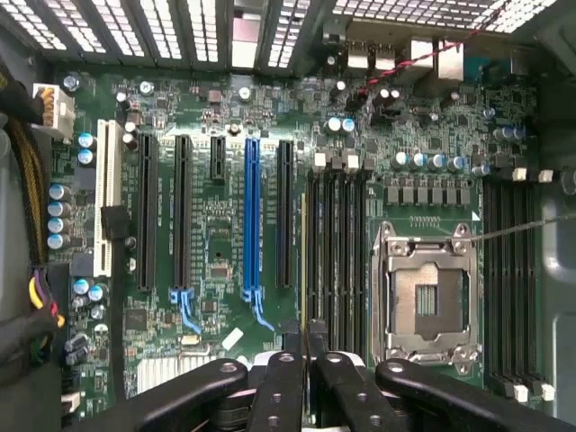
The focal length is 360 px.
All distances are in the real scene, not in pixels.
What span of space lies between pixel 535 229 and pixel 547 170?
45 mm

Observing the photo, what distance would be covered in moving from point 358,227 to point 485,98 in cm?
13.4

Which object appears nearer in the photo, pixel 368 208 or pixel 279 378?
pixel 279 378

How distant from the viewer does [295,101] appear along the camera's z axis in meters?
0.23

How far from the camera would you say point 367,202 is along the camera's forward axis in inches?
9.12

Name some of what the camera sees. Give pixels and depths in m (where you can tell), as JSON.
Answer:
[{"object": "ram", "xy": [303, 261]}, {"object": "motherboard", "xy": [217, 233], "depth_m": 0.216}, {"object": "empty processor socket", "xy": [425, 298], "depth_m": 0.234}]

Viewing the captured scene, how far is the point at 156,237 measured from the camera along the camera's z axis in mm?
210

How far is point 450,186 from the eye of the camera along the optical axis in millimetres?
241

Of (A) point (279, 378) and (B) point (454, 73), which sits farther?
(B) point (454, 73)

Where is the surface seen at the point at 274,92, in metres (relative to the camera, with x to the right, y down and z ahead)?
(-0.008, -0.081, 0.225)

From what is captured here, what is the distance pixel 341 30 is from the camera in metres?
0.20

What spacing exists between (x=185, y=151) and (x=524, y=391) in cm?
26.1

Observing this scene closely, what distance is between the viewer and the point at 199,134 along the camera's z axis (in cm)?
21.6

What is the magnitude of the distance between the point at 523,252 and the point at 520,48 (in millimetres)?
136

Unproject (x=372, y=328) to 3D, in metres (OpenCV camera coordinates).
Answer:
(0.055, 0.070, 0.228)

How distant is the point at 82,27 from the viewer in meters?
0.17

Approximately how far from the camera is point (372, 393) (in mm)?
87
